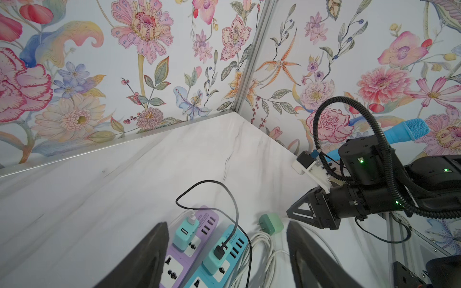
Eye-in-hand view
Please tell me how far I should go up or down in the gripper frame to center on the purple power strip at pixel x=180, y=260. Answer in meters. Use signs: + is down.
0.21
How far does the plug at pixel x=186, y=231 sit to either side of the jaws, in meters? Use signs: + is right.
-0.07
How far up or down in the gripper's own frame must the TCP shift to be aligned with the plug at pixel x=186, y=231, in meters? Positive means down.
0.16
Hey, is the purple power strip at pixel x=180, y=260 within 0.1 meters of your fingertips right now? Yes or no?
no
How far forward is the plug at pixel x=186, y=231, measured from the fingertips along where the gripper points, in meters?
0.11
